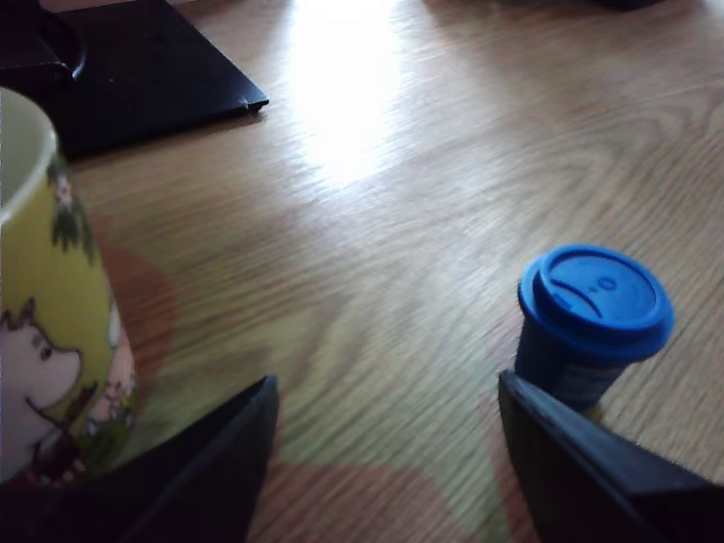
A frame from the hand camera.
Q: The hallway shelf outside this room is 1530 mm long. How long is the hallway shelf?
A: 1530 mm
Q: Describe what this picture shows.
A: A yellow mug with cartoon characters and a small blue lidded cup stand on a wood-grain table, with dark gripper fingers at the bottom and a flat black object at the top left.
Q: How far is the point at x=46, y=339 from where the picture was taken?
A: 0.097 m
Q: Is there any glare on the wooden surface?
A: yes, a bright patch near the top
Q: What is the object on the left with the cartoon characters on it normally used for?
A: holding drinks
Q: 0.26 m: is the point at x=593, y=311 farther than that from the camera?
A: no
